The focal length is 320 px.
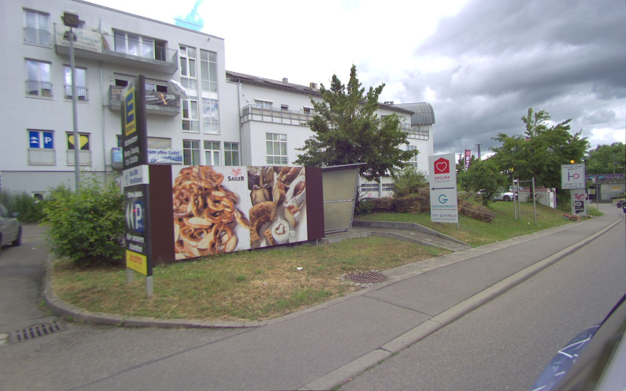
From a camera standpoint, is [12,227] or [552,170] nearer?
[12,227]

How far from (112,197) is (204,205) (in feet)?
6.10

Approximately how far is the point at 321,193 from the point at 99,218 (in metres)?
6.20

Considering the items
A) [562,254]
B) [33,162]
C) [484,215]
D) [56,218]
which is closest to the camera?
[56,218]

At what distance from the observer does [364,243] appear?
8.78 m

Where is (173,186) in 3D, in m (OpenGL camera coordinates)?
(-3.02, 0.12, -7.23)

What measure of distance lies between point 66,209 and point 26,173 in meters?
20.2

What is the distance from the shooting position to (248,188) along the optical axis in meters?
8.28

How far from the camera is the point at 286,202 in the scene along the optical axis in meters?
8.96

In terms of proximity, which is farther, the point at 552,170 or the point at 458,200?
the point at 552,170

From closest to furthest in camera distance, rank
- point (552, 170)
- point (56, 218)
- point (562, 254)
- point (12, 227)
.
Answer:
1. point (56, 218)
2. point (562, 254)
3. point (12, 227)
4. point (552, 170)

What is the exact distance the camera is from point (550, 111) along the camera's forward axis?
28560 mm

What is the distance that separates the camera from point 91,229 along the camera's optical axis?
6523 millimetres

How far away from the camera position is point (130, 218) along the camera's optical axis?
7.04 meters

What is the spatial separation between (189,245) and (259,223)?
1.80 meters

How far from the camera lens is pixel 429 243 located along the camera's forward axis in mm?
9332

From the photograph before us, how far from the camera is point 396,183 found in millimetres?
18995

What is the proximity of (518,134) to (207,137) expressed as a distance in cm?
2856

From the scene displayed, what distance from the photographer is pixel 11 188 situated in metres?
20.7

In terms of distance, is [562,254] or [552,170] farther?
[552,170]

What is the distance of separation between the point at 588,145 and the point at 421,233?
23738 millimetres

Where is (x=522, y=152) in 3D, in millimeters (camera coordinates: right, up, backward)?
(18489, 3223, -27969)

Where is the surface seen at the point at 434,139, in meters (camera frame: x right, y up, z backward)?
(19.71, 7.88, -50.59)
